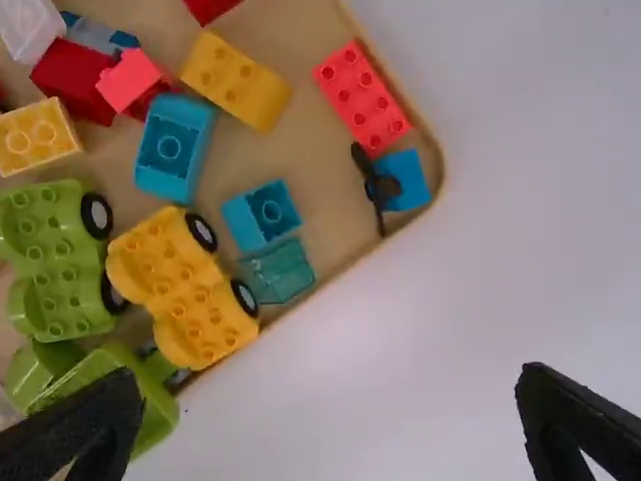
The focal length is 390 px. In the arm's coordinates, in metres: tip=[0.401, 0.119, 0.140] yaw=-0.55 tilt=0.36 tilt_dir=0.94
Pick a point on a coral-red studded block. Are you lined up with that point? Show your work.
Coral-red studded block: pixel (348, 79)
Spot straight below the gripper: (322, 272)
Gap right in the image: about 0.016 m
Gap up in the image: about 0.119 m
Image right, in the arm's axes = (cos(yaw), sin(yaw)) = (cos(-0.55), sin(-0.55)) = (0.853, -0.523)
Image up, in the arm's axes = (-sin(yaw), cos(yaw)) = (0.523, 0.853)
Move = gap right * image right + gap up * image up = 0.016 * (0.853, -0.523) + 0.119 * (0.523, 0.853) = (0.076, 0.093) m
New position = tip + move = (0.401, 0.119) + (0.076, 0.093) = (0.477, 0.212) m
Distance to move = sqrt(0.076^2 + 0.093^2) = 0.120 m
Lined up (within 0.02 m)? 0.120 >= 0.02, so no
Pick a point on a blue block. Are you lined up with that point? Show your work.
Blue block: pixel (176, 139)
Spot straight below the gripper: (322, 272)
Gap right in the image: about -0.084 m
Gap up in the image: about 0.082 m
Image right, in the arm's axes = (cos(yaw), sin(yaw)) = (cos(-0.55), sin(-0.55)) = (0.853, -0.523)
Image up, in the arm's axes = (-sin(yaw), cos(yaw)) = (0.523, 0.853)
Move = gap right * image right + gap up * image up = -0.084 * (0.853, -0.523) + 0.082 * (0.523, 0.853) = (-0.029, 0.114) m
New position = tip + move = (0.401, 0.119) + (-0.029, 0.114) = (0.372, 0.233) m
Distance to move = sqrt((-0.029)^2 + 0.114^2) = 0.118 m
Lined up (within 0.02 m)? 0.118 >= 0.02, so no
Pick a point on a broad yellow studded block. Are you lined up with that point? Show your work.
Broad yellow studded block: pixel (243, 87)
Spot straight below the gripper: (322, 272)
Gap right in the image: about -0.045 m
Gap up in the image: about 0.112 m
Image right, in the arm's axes = (cos(yaw), sin(yaw)) = (cos(-0.55), sin(-0.55)) = (0.853, -0.523)
Image up, in the arm's axes = (-sin(yaw), cos(yaw)) = (0.523, 0.853)
Move = gap right * image right + gap up * image up = -0.045 * (0.853, -0.523) + 0.112 * (0.523, 0.853) = (0.020, 0.119) m
New position = tip + move = (0.401, 0.119) + (0.020, 0.119) = (0.421, 0.238) m
Distance to move = sqrt(0.020^2 + 0.119^2) = 0.121 m
Lined up (within 0.02 m)? 0.121 >= 0.02, so no
